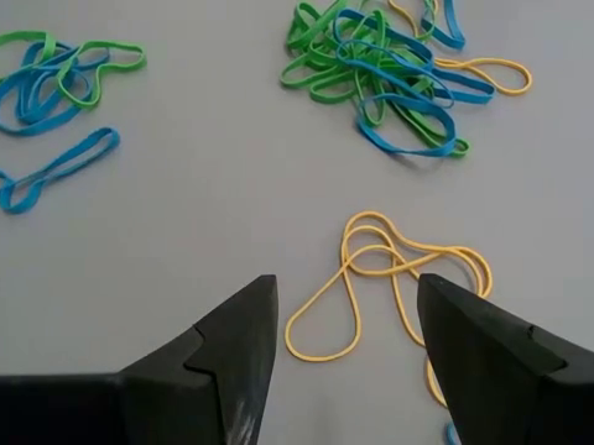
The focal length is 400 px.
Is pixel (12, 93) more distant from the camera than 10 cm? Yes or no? yes
